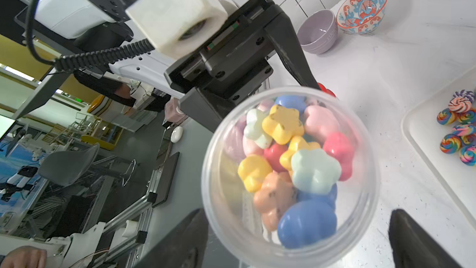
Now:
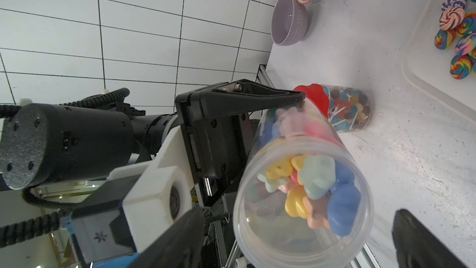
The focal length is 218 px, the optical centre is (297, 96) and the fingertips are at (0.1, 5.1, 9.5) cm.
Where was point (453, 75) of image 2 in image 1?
[441, 148]
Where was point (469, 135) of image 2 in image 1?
[433, 200]
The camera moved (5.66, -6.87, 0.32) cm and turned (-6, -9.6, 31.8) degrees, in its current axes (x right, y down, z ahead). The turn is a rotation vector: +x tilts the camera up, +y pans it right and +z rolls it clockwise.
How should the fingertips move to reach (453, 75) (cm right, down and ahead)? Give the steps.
Match in image 1: (441, 148)
Lens distortion: small, but non-square pixels can throw off triangulation
Depth ≈ 26.3 cm
Right of the camera ≈ 18.9 cm
Down from the camera ≈ -2.4 cm
Offset = (right, down, depth) - fingertips = (18.9, -2.4, 26.3) - (0.1, 5.1, 9.5) = (18.8, -7.5, 16.8) cm
Between the fingers? no
